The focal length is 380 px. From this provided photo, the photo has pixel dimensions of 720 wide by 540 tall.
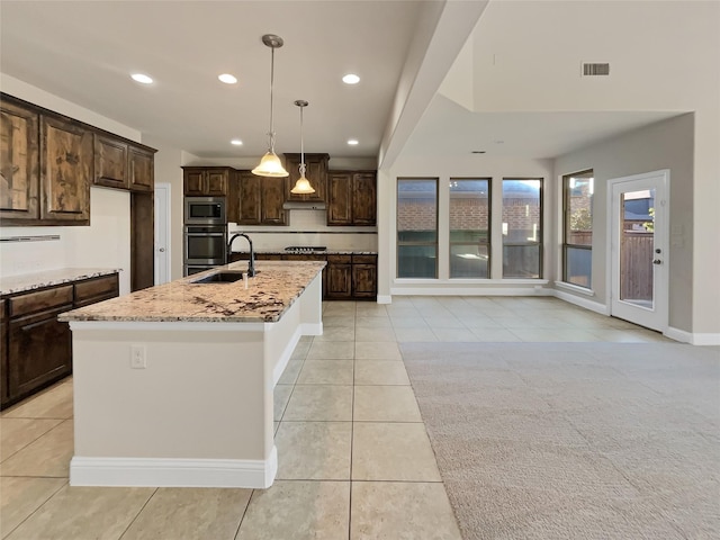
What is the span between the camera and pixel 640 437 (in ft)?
7.50

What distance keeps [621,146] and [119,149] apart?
6428mm

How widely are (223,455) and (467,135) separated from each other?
5099mm

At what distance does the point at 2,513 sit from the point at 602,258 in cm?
681

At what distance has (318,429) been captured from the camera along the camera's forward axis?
2391 mm

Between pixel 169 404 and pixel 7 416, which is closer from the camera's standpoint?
pixel 169 404

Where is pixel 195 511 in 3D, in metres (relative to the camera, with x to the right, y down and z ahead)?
(-0.73, 1.07, 1.68)

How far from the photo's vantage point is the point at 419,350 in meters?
3.98

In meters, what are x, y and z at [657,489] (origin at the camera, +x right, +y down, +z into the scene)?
(1.43, 1.06, 1.82)

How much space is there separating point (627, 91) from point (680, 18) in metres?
0.76

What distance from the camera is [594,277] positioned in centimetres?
604

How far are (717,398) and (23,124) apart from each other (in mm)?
5749

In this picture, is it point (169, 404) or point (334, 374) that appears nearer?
point (169, 404)

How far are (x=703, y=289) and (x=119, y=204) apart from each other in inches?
273

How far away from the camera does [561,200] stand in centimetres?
704

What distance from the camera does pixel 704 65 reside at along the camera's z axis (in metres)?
4.17

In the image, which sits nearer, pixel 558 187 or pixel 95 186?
pixel 95 186

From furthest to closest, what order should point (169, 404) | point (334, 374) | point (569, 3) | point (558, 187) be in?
point (558, 187)
point (569, 3)
point (334, 374)
point (169, 404)

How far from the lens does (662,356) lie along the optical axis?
12.4 feet

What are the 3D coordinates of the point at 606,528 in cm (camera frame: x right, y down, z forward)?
(103, 108, 158)

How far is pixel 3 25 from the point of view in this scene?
8.49 ft

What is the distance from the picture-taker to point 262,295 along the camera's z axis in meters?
2.23

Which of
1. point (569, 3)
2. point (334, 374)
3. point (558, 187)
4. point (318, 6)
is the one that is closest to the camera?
point (318, 6)
